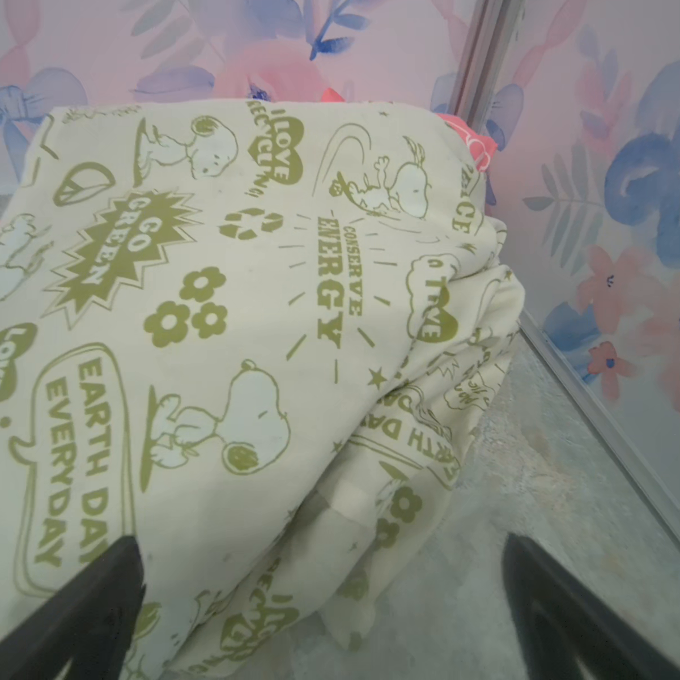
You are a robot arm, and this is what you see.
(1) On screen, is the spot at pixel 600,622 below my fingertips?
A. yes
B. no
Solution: A
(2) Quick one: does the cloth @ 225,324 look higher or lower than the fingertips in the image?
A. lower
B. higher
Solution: B
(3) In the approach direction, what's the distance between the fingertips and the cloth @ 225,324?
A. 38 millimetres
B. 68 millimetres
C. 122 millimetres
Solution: B
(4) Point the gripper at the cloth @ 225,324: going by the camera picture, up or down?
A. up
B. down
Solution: A
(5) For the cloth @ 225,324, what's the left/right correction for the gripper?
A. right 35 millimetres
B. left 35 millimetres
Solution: B
